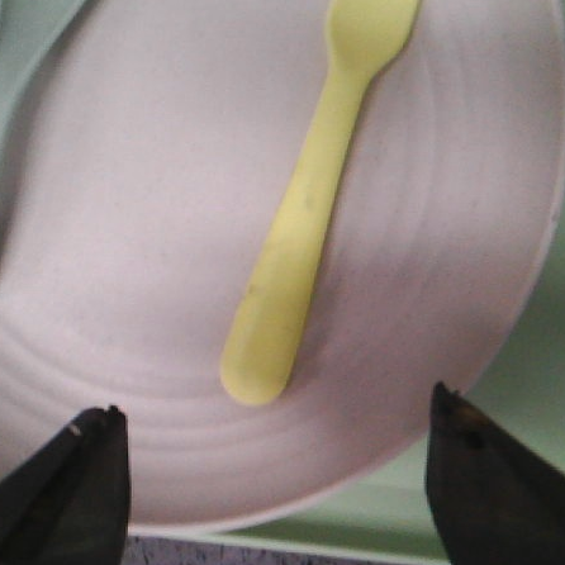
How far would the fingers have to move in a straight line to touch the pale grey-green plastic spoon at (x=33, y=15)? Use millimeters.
around 157 millimeters

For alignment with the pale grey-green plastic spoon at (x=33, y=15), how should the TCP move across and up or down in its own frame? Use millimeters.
left by 75 millimeters; up by 79 millimeters

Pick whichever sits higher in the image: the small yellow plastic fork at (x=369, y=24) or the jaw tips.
the small yellow plastic fork at (x=369, y=24)

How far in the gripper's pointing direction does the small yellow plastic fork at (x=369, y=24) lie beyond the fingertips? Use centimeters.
around 10.9 centimeters

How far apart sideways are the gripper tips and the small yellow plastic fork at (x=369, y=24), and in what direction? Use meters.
right by 0.029 meters

